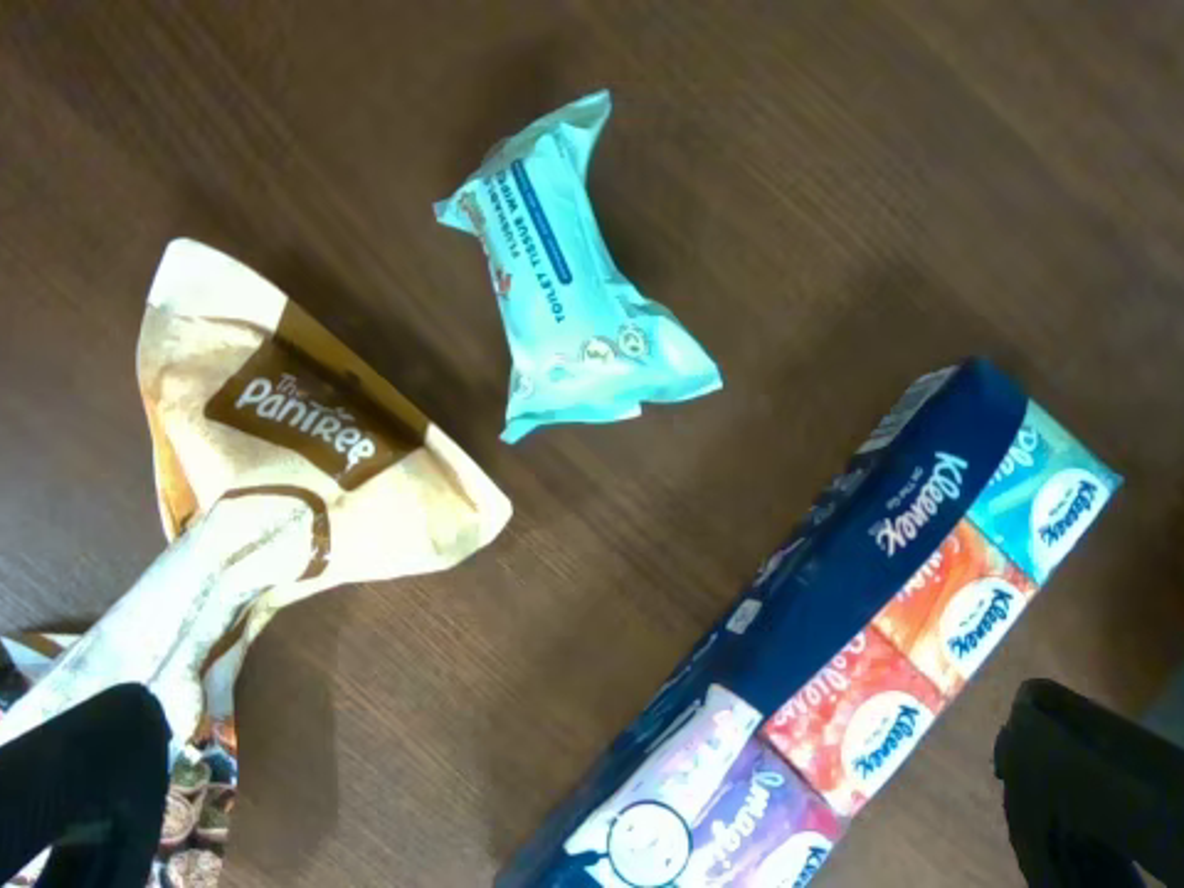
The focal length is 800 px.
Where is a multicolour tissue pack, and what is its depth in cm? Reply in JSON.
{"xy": [780, 726], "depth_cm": 26.7}
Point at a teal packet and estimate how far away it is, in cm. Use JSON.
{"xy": [605, 356], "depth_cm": 28.4}
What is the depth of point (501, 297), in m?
0.288
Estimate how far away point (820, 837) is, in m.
0.265
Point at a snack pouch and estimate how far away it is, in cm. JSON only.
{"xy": [321, 492], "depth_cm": 27.1}
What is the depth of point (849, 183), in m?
0.357
